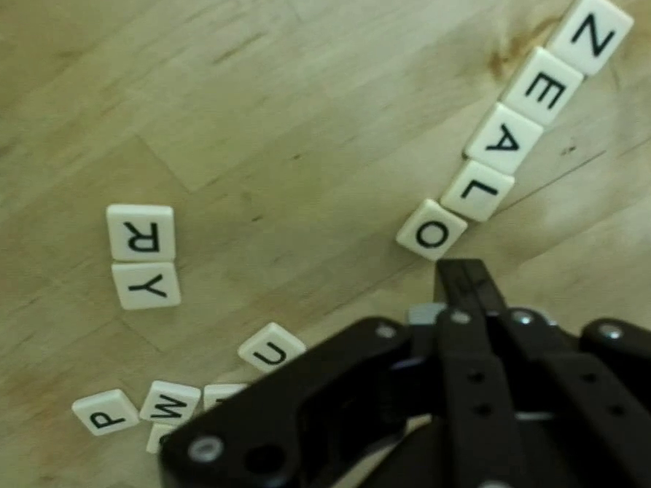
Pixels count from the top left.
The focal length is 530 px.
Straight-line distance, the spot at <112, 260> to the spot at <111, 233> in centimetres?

1.4 cm

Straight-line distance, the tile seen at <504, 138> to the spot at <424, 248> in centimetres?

4.6 cm

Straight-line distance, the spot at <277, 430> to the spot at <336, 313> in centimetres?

11.2 cm

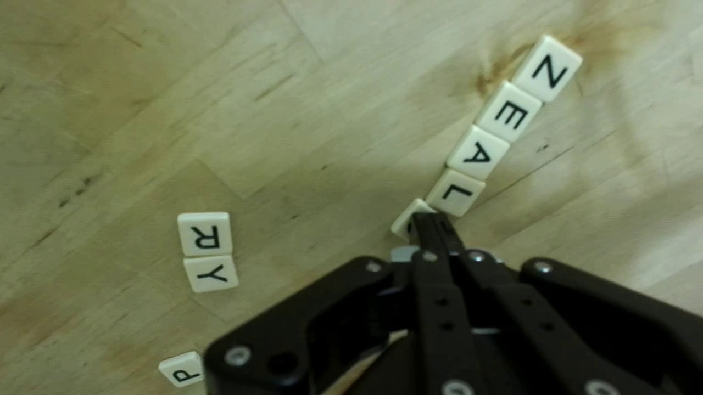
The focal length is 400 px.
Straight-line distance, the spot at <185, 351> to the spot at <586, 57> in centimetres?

21.5 cm

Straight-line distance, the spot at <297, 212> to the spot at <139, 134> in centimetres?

6.3 cm

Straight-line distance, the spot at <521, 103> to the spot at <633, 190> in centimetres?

8.3 cm

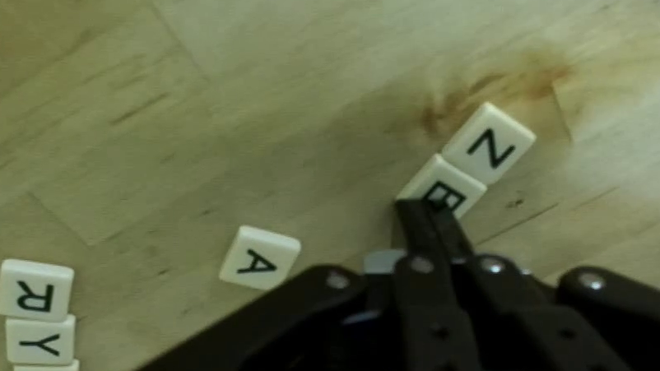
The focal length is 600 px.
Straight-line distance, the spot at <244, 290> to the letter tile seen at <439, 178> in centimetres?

6.8 cm

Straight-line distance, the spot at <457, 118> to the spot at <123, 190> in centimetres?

9.0 cm

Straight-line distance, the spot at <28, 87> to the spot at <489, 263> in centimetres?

11.1 cm

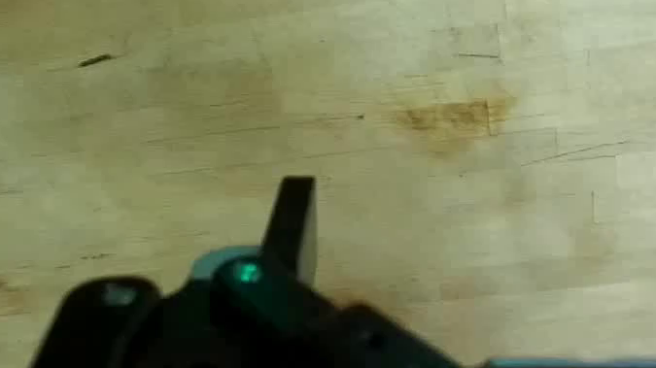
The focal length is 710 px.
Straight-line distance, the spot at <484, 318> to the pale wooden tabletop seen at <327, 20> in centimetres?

23.0 cm

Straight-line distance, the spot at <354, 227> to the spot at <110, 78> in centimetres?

18.0 cm

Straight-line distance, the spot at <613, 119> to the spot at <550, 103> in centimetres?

3.9 cm

